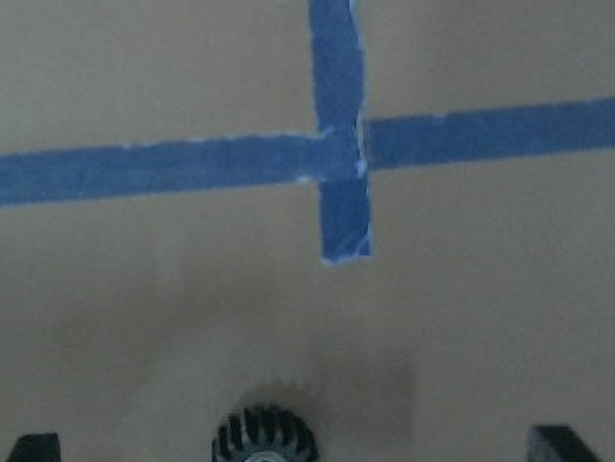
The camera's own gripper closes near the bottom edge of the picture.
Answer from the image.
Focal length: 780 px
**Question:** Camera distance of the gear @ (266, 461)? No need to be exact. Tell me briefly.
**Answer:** Roughly 15 cm from the viewpoint.

